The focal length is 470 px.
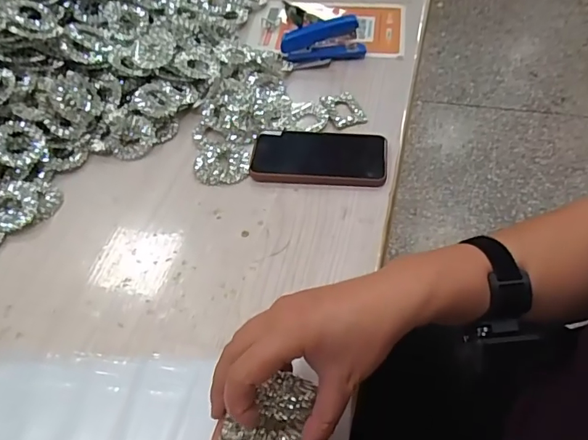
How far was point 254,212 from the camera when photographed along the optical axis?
1.728ft

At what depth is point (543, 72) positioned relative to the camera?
1775 millimetres

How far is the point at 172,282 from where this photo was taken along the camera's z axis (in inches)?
18.93

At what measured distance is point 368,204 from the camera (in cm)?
51.6

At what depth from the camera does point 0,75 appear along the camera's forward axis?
58.9 cm

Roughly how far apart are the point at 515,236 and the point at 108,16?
61.7cm

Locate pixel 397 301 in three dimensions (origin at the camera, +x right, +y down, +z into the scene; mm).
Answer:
(72, 56, 314)

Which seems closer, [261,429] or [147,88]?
[261,429]

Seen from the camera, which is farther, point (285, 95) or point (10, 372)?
point (285, 95)

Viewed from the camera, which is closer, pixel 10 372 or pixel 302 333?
pixel 302 333

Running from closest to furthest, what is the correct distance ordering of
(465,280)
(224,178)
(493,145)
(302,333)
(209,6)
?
1. (302,333)
2. (465,280)
3. (224,178)
4. (209,6)
5. (493,145)

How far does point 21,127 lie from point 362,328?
49.1 centimetres

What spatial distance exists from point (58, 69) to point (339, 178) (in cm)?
37.6

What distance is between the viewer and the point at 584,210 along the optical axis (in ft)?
1.210

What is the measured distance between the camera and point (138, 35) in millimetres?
669

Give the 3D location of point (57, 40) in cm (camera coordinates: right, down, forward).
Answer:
(-28.8, -21.9, 61.8)

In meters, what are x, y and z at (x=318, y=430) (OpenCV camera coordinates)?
(0.016, 0.141, 0.303)

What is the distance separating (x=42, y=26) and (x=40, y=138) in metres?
0.145

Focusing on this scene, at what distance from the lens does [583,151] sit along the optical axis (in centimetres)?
151.6

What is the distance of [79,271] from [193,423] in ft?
0.702

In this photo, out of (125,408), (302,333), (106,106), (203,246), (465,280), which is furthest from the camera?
(106,106)

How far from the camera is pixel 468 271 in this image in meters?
0.339

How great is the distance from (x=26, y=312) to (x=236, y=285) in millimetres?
204
